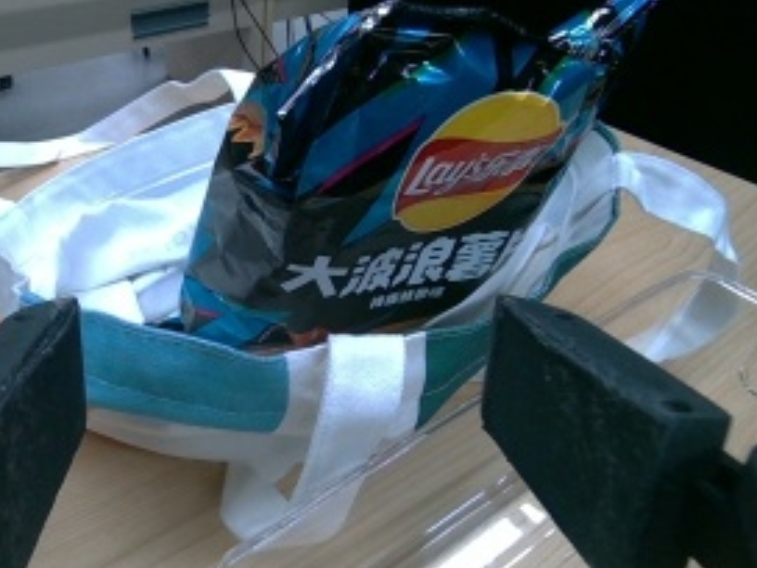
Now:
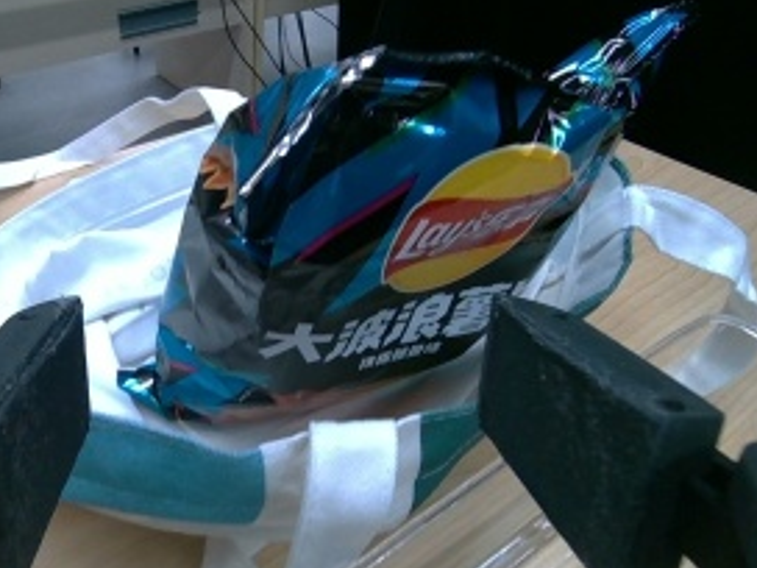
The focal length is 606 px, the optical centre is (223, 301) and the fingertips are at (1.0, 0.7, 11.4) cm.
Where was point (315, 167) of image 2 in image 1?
[336, 108]
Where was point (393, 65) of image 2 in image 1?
[406, 16]
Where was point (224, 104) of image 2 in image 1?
[243, 84]
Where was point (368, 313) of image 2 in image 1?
[380, 249]
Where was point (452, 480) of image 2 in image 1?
[453, 403]
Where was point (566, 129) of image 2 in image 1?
[556, 81]
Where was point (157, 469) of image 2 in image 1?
[193, 375]
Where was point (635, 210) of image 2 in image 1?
[623, 173]
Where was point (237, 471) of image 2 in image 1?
[265, 375]
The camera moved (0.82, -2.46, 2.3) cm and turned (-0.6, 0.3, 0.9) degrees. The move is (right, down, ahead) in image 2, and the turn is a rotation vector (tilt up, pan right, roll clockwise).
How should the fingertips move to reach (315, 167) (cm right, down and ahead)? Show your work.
In image 1: (336, 108)
Lens distortion: small
Without the rotation = (336, 108) rotated by (0.6, -0.3, -0.9) degrees = (330, 99)
Shift in y = 99 - 167 = -68 px
Pixels from centre = 99 - 301 = -202 px
Depth = (focal length * move down - pixels from centre * move ahead) / shift = (606 * (-2.46) - (-202) * 2.3) / (-68) = (-1490.76 - (-464.6)) / (-68) = -1026.16 / (-68) = 15.1 cm
Right of the camera = (x - centre x) * depth / focal length = (315 - 223) * 15.1 / 606 = 2.3 cm
Down from the camera = (y - centre y) * depth / focal length = (167 - 301) * 15.1 / 606 = -3.3 cm
Offset = (right, down, depth) - fingertips = (2.3, -3.3, 15.1) - (1.0, 0.7, 11.4) = (1.3, -4.0, 3.7) cm
Is that point where the fingertips would close? no
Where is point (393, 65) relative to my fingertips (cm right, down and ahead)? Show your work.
In image 1: (406, 16)
Lens distortion: small
Without the rotation = (406, 16) rotated by (0.6, -0.3, -0.9) degrees = (399, 6)
Shift in y = 6 - 65 = -59 px
Pixels from centre = 6 - 301 = -295 px
Depth = (focal length * move down - pixels from centre * move ahead) / shift = (606 * (-2.46) - (-295) * 2.3) / (-59) = (-1490.76 - (-678.5)) / (-59) = -812.26 / (-59) = 13.8 cm
Right of the camera = (x - centre x) * depth / focal length = (393 - 223) * 13.8 / 606 = 3.9 cm
Down from the camera = (y - centre y) * depth / focal length = (65 - 301) * 13.8 / 606 = -5.4 cm
Offset = (right, down, depth) - fingertips = (3.9, -5.4, 13.8) - (1.0, 0.7, 11.4) = (2.9, -6.1, 2.4) cm
Is that point where the fingertips would close? no
